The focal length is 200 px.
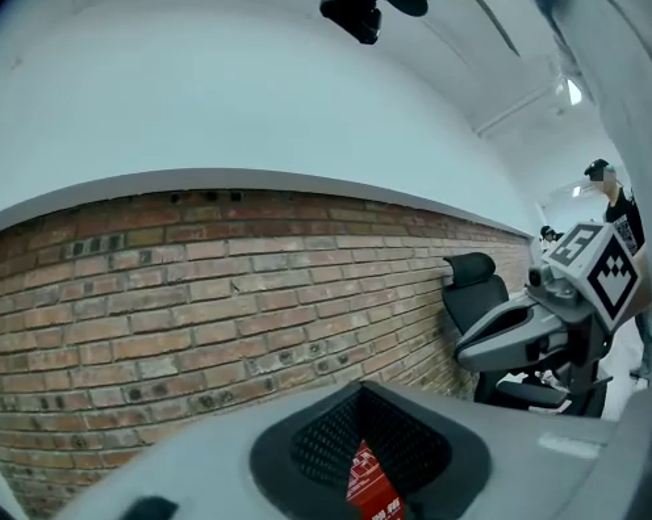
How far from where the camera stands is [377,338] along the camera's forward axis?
0.688 meters

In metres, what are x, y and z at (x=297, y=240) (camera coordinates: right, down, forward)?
(-0.095, -0.065, 0.674)

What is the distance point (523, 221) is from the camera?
1999mm

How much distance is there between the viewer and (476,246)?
125.8 cm

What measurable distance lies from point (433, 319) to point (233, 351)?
854 mm

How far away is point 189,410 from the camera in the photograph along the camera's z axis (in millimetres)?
392

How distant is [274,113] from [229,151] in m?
0.243

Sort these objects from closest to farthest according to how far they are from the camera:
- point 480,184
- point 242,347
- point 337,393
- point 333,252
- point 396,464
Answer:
1. point 396,464
2. point 337,393
3. point 242,347
4. point 333,252
5. point 480,184

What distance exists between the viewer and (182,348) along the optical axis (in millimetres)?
442

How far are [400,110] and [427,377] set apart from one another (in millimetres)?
1513

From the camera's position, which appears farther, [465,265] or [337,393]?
[465,265]

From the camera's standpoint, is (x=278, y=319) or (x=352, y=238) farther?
(x=352, y=238)

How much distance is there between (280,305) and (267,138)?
20.04 inches

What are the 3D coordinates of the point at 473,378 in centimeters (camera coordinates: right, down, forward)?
(89.0, 71.0, 86.5)

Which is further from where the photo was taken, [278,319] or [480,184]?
[480,184]

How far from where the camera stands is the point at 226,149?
50.1 cm

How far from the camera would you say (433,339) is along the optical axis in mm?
805

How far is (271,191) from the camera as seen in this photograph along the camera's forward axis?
27.06 inches

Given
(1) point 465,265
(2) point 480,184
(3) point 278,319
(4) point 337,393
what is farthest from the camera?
(2) point 480,184

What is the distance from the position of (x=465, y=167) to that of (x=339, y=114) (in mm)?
1128

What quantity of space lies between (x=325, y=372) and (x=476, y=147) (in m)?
2.500

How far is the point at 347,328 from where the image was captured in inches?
25.67

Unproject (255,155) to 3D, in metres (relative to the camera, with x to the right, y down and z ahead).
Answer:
(-0.201, -0.296, 0.533)
